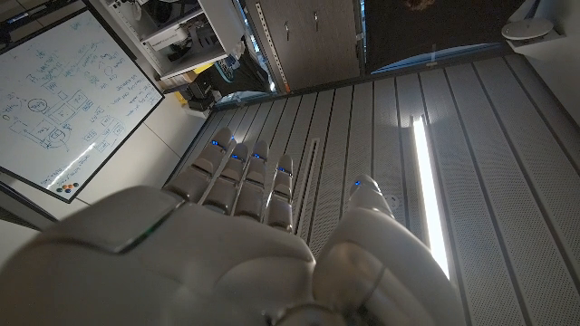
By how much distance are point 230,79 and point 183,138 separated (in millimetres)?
858

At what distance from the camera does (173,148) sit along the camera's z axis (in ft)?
7.45

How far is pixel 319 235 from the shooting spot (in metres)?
1.36

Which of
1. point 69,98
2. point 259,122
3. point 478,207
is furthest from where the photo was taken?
point 259,122

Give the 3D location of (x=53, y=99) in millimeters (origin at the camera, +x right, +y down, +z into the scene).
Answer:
(-1547, -421, 1335)

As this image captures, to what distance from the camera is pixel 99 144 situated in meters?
1.56

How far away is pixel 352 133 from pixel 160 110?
6.422 ft

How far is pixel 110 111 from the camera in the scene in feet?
5.31

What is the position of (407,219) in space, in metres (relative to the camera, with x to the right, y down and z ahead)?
(0.746, 0.295, 1.237)

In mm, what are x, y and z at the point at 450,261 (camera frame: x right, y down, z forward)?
(863, 453, 1053)

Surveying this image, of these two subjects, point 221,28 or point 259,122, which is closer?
point 221,28

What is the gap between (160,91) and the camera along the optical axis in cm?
199.2

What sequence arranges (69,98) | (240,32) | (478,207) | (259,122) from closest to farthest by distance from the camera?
(478,207)
(69,98)
(240,32)
(259,122)

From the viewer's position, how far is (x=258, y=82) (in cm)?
231.1

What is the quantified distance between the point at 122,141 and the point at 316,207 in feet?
5.55

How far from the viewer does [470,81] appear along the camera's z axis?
1.65 metres

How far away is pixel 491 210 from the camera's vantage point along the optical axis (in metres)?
1.12

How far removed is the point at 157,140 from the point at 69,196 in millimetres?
840

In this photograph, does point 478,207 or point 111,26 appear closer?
point 478,207

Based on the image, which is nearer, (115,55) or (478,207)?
(478,207)

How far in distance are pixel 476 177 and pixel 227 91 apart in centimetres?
238.6

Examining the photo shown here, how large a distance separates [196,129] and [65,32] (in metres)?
1.29

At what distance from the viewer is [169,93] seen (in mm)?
2119
